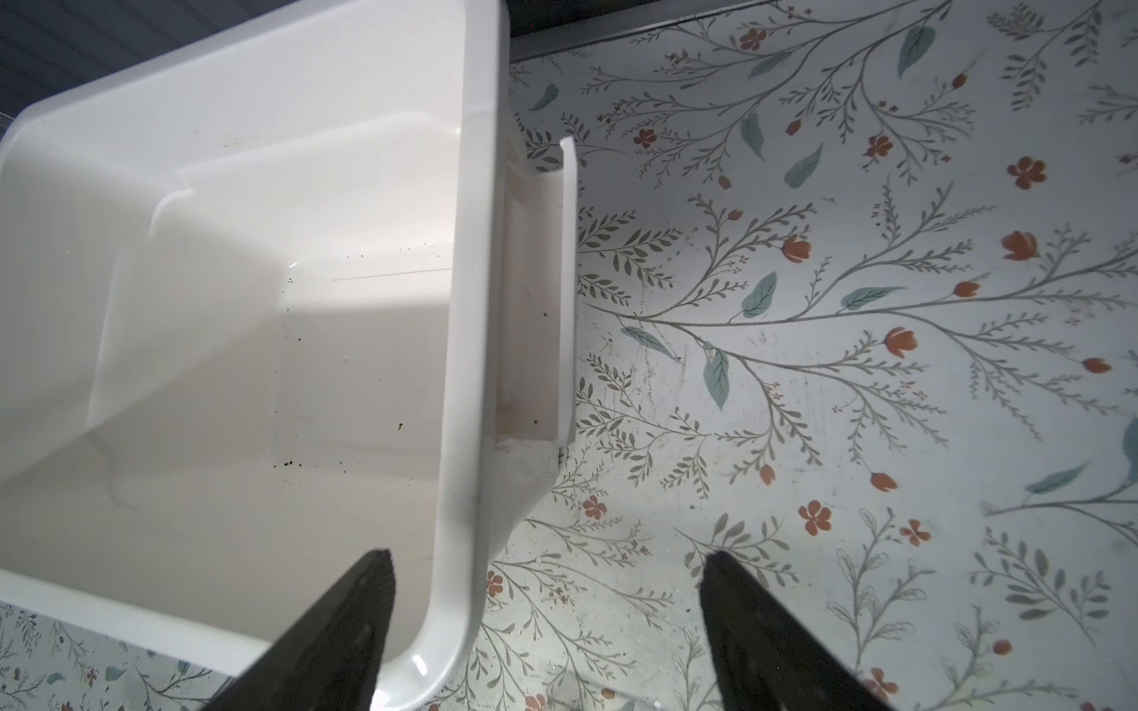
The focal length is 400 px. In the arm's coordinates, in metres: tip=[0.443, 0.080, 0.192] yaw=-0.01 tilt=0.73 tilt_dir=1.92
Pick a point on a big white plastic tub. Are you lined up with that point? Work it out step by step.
Big white plastic tub: at (286, 235)
Going straight down, the gripper lands at: (627, 485)
Offset right in the picture: about -0.272 m
Offset up in the picture: about 0.188 m
Picture right, in the arm's axes = (cos(yaw), sin(yaw)) = (cos(-0.01), sin(-0.01)) = (1.000, -0.010)
Picture up, in the arm's axes = (-sin(yaw), cos(yaw)) = (0.010, 1.000)
Move = offset right * picture right + offset up * picture up = -0.272 * (1.000, -0.010) + 0.188 * (0.010, 1.000) = (-0.270, 0.191) m
Target = tip + move = (0.443, 0.080) + (-0.270, 0.191) = (0.173, 0.271) m
Length of the move = sqrt((-0.270)^2 + 0.191^2) = 0.331 m
Lined up (within 0.02 m)? 0.331 >= 0.02, so no
